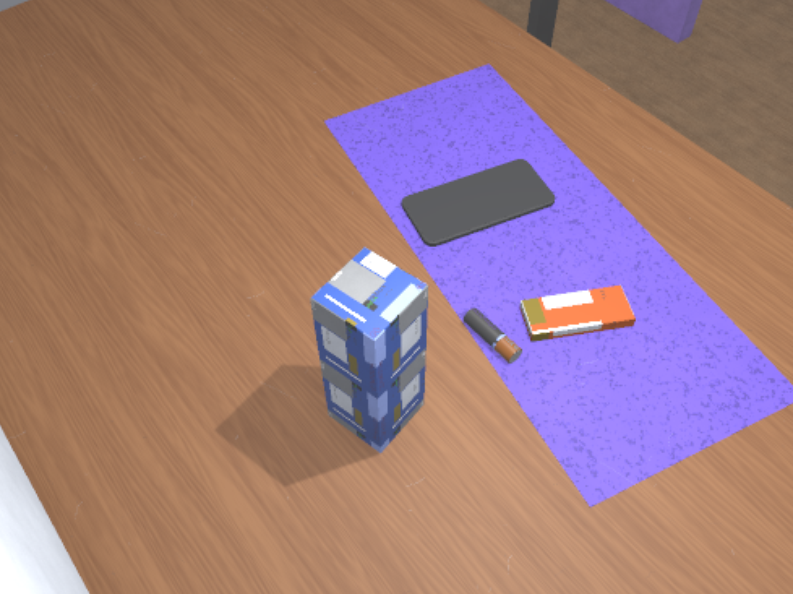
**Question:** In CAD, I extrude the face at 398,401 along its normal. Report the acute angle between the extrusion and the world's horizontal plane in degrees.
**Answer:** 0°

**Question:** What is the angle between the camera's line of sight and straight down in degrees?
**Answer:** 37°

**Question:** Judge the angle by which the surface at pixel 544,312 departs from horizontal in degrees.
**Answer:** 0°

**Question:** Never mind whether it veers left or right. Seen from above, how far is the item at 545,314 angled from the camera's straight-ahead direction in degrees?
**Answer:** 80°

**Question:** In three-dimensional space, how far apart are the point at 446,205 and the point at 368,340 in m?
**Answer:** 0.35m

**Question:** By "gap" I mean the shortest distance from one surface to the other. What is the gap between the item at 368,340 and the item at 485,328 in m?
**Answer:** 0.09m

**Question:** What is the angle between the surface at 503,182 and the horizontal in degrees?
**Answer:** 0°

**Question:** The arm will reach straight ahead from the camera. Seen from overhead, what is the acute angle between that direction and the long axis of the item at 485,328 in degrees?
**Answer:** 39°

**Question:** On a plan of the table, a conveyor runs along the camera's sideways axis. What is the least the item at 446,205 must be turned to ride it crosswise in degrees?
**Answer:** 67°

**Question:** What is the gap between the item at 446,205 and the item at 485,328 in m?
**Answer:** 0.10m

